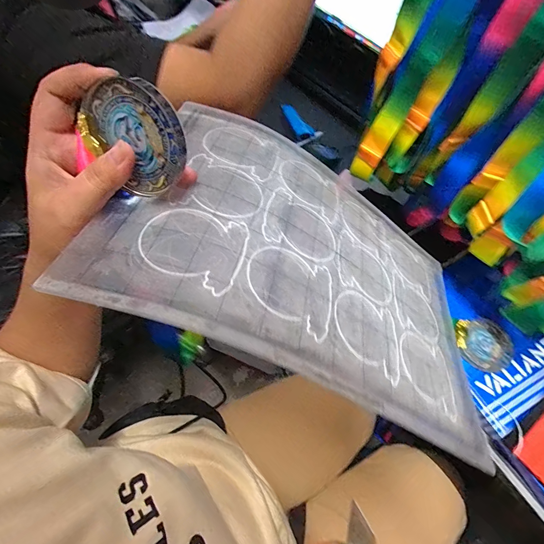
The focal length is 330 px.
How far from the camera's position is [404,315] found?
0.278 metres

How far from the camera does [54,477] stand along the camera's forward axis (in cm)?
20.3

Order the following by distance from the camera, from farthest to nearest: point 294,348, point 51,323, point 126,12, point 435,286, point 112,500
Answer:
point 126,12
point 435,286
point 51,323
point 112,500
point 294,348

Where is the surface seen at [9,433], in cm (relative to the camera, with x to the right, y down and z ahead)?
(-16.7, 10.3, 20.8)

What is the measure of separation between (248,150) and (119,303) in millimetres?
173

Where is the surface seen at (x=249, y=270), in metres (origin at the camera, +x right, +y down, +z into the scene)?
(-0.014, -0.001, 0.204)

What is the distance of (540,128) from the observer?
1.026ft

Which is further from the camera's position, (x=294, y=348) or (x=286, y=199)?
(x=286, y=199)

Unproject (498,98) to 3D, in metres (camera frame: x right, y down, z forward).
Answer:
(0.227, -0.174, 0.329)

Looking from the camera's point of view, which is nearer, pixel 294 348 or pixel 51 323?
pixel 294 348

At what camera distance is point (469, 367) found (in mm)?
406

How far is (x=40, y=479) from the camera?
19.7 cm

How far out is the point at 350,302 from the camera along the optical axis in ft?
0.784

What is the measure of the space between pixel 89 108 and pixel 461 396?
342 millimetres

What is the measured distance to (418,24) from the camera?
359 mm

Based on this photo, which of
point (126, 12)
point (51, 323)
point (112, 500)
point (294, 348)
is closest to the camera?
point (294, 348)

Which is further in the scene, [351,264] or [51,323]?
[51,323]

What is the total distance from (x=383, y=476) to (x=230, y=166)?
0.556m

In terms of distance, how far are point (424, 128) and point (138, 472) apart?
1.539 feet

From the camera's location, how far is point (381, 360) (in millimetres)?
227

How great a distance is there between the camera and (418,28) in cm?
35.9

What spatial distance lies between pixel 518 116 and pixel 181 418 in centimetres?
55.1
